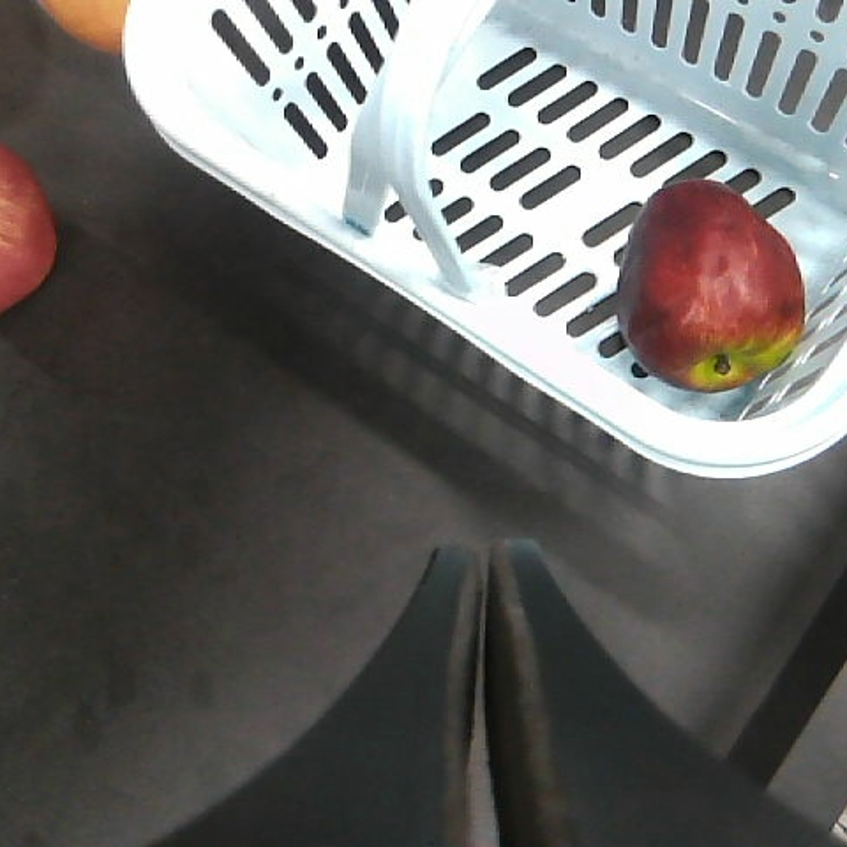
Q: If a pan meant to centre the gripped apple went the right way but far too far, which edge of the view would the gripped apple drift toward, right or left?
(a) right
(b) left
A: b
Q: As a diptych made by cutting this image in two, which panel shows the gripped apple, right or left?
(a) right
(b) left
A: a
